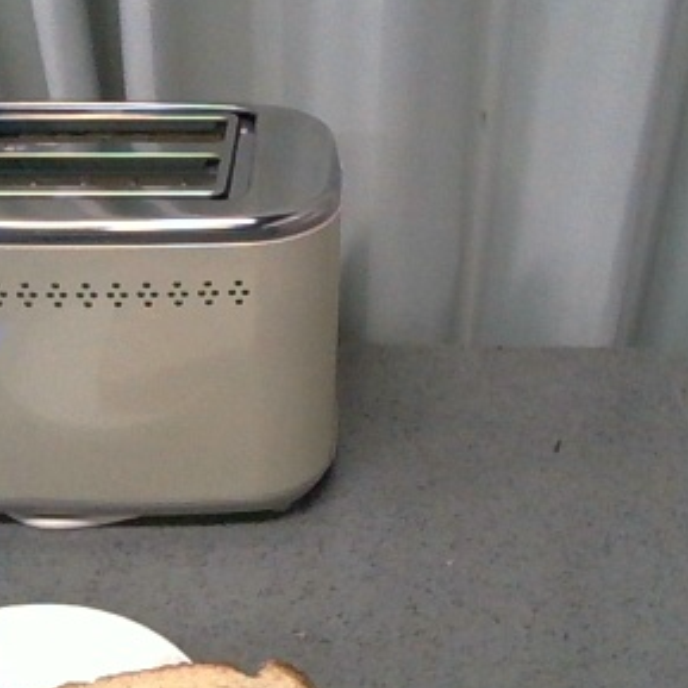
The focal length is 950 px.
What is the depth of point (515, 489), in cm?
52.3
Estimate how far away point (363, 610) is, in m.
0.449
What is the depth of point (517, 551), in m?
0.482
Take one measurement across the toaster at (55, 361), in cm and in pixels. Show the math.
Physical span: about 22.6 cm
Edges: (55, 103), (55, 524)
Span in the image = 524 - 103 = 421 px
